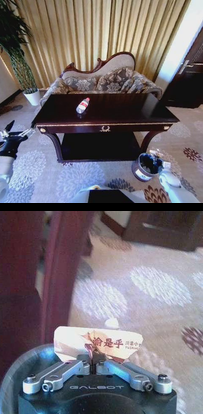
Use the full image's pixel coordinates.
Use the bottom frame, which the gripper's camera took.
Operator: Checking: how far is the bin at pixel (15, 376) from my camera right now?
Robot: about 36.9 cm
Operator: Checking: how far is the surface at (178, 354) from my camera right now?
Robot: about 92.9 cm
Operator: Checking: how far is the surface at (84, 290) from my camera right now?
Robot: about 108.0 cm
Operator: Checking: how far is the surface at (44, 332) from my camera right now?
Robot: about 47.9 cm
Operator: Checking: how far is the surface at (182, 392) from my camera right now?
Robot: about 77.8 cm
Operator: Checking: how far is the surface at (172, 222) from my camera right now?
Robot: about 187.2 cm
